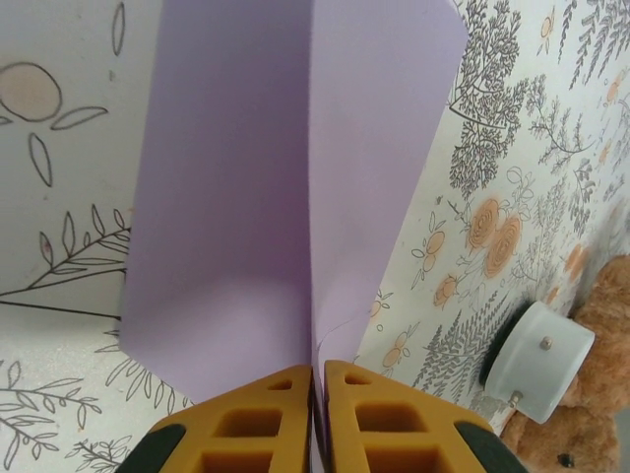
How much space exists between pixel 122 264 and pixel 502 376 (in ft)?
0.94

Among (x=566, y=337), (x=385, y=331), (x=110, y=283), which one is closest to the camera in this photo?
(x=110, y=283)

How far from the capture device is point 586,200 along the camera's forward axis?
0.31 meters

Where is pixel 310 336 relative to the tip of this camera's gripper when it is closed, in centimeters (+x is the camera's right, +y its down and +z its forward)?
(-0.2, -0.1, 3.8)

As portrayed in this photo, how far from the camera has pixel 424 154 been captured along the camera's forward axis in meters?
0.14

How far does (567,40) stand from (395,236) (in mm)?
131

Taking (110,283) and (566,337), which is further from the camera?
(566,337)

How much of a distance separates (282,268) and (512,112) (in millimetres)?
133

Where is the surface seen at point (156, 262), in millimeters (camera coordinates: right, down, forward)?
(-36, 6, 89)

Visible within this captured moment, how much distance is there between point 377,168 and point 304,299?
48 mm

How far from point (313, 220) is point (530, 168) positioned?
0.508 feet

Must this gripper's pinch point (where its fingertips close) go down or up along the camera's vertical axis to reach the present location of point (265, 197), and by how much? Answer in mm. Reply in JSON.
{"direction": "up", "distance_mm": 45}

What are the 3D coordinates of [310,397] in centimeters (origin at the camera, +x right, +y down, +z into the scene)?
(0.0, 3.1, 7.4)

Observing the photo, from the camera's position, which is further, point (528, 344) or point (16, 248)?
point (528, 344)

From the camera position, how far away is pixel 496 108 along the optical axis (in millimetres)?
163

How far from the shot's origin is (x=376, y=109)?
0.383ft

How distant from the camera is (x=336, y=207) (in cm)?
12.1

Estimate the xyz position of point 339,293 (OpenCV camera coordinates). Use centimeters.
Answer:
(1.0, 2.0, 14.0)

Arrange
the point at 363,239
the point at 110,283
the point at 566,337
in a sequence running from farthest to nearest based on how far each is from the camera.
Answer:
1. the point at 566,337
2. the point at 363,239
3. the point at 110,283

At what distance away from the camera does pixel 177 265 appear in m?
0.09

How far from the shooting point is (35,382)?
83 mm

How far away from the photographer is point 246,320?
0.364 ft

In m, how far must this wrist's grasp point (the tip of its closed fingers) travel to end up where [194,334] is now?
0.04

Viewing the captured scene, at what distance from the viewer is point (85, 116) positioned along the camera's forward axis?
0.07 metres

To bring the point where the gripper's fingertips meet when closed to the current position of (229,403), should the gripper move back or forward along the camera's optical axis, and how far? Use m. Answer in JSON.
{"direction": "back", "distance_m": 0.022}

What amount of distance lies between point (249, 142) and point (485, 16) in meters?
0.10

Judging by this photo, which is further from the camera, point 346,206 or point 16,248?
point 346,206
